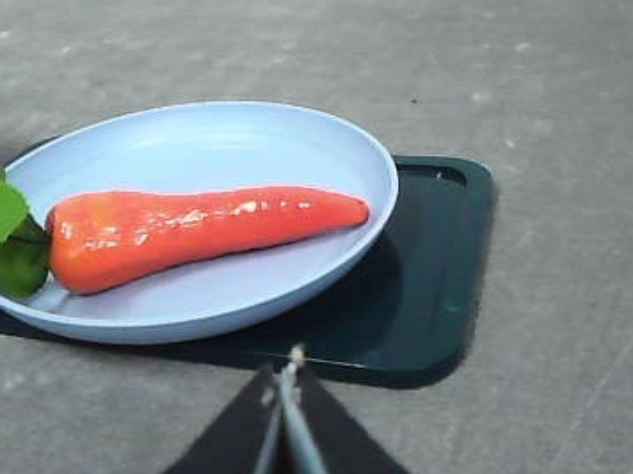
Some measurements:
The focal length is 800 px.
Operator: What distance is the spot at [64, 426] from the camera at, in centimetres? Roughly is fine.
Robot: Roughly 29 cm
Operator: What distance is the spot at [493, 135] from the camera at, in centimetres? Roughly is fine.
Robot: Roughly 45 cm
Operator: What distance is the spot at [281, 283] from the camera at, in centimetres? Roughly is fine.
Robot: Roughly 34 cm
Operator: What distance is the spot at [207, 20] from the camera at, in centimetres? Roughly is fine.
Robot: Roughly 65 cm
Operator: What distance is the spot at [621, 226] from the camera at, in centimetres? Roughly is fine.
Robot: Roughly 37 cm
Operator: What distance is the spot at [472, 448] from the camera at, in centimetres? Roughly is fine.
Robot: Roughly 27 cm
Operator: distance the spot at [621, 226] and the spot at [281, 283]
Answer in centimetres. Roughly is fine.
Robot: Roughly 16 cm
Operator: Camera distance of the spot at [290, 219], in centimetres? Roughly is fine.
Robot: Roughly 35 cm
